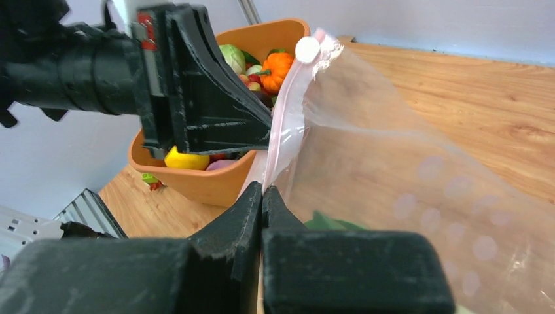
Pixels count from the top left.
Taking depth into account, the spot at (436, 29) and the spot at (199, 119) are 59.6 cm apart.
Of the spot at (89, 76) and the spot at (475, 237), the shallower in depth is the spot at (89, 76).
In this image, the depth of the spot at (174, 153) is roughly 47.6 cm.
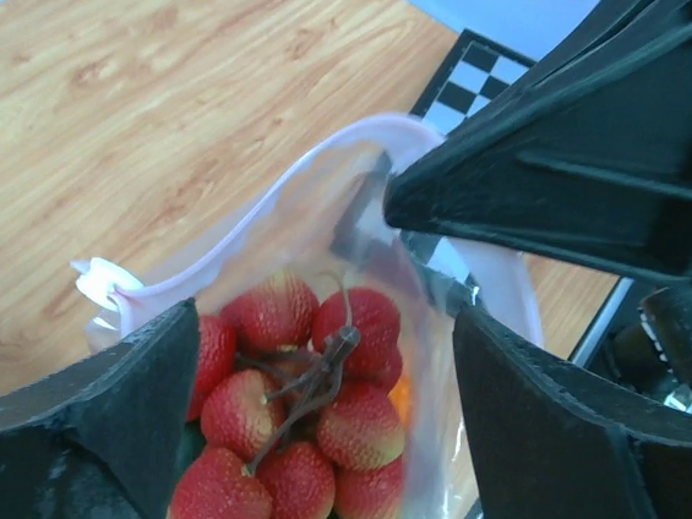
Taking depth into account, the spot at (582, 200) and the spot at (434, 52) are 55.4 cm apart.
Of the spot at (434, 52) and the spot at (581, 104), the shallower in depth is the spot at (581, 104).
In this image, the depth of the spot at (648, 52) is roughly 11.6 cm.
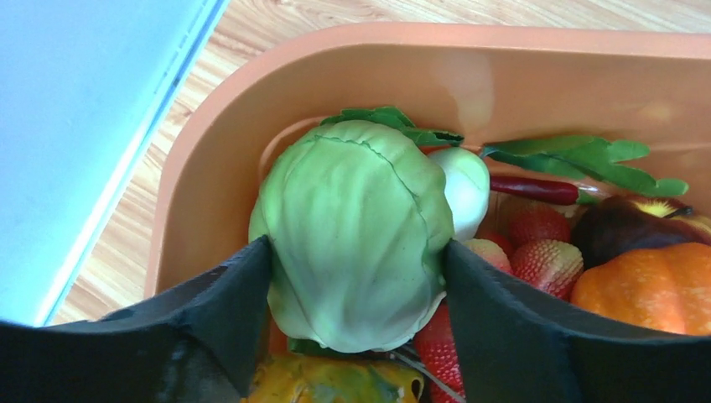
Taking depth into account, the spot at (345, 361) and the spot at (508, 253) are 10.2 cm apart.
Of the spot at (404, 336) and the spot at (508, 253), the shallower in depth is the spot at (404, 336).
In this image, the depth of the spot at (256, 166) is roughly 16.2 cm.
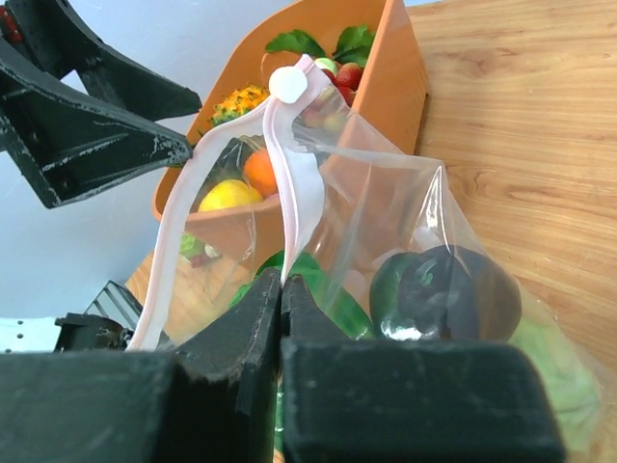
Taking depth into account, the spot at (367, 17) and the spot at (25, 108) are 49.4 cm apart.
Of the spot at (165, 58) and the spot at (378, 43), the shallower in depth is the spot at (378, 43).
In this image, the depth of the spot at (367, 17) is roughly 57.6 cm.
